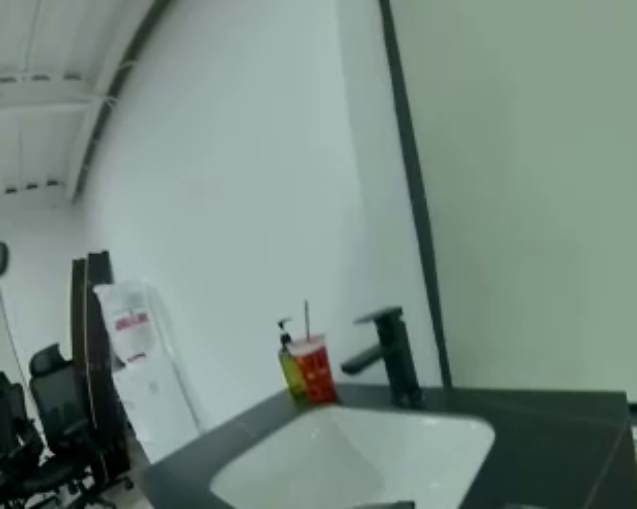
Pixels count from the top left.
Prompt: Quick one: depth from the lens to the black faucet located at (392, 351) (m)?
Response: Approx. 0.51 m

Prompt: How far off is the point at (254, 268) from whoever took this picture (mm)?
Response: Approx. 1102 mm

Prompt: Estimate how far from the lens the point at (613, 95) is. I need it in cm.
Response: Approx. 48 cm

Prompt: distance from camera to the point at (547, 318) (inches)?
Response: Approx. 24 in

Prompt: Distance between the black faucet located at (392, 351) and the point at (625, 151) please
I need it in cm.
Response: Approx. 66 cm

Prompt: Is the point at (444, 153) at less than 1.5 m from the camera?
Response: Yes

